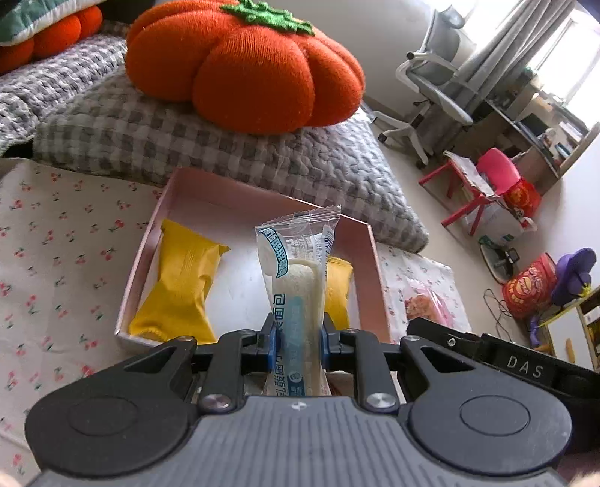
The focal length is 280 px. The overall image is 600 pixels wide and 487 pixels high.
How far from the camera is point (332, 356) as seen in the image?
0.099 metres

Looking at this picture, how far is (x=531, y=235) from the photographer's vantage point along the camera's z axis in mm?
1241

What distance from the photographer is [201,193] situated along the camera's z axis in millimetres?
307

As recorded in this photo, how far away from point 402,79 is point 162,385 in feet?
6.125

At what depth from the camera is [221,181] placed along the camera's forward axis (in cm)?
29.8

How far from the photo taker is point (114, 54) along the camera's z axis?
14.48 inches

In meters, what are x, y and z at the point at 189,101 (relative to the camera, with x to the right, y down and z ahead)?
(-0.133, -0.189, 0.288)

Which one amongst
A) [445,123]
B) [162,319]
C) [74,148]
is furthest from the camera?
[445,123]

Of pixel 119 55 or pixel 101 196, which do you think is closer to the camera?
pixel 101 196

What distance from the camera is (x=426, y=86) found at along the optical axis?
51.30 inches

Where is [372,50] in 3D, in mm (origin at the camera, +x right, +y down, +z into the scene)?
(557, -1524, 1619)

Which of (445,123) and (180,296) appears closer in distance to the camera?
(180,296)

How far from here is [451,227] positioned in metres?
1.367

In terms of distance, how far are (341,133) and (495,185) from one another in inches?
54.32

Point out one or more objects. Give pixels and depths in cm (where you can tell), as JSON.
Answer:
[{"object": "cherry-print cloth", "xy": [56, 262]}, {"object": "grey checked cushion", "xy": [233, 150], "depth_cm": 31.7}, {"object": "shallow box", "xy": [148, 259], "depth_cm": 22.9}, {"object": "orange pumpkin pillow", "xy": [244, 67], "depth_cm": 23.5}]

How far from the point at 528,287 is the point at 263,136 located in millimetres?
1530

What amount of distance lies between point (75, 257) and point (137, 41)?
258mm

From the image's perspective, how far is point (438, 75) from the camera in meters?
1.435
